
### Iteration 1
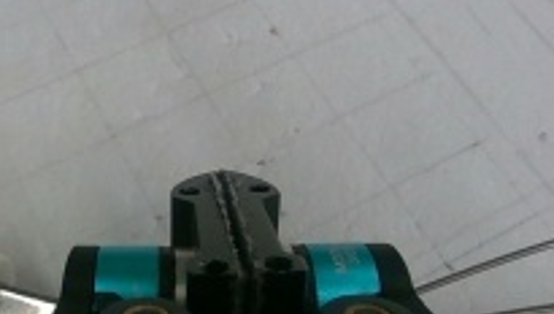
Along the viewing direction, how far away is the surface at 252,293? 3 in.
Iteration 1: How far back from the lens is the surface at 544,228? 5 in.
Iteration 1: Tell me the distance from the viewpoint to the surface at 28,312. 4 in.

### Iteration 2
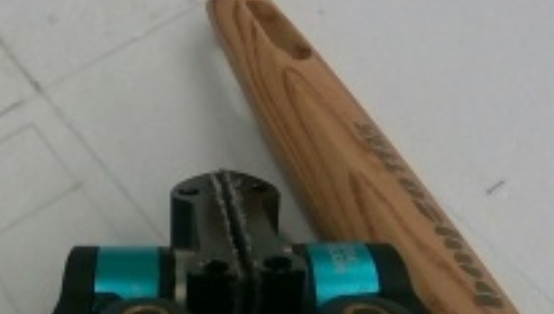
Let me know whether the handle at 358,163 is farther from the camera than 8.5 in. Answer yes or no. No.
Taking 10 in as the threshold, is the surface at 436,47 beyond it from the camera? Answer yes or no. No.
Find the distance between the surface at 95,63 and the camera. 5 in.
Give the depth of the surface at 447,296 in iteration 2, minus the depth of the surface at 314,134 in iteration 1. -2 in.
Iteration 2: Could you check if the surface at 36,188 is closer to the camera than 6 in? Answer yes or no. Yes.
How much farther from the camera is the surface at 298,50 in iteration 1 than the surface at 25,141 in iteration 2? 1 in.
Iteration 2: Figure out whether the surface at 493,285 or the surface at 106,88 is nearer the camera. The surface at 493,285.
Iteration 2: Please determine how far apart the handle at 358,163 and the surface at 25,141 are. 3 in.
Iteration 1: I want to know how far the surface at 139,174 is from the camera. 5 in.
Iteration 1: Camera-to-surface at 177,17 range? 6 in.
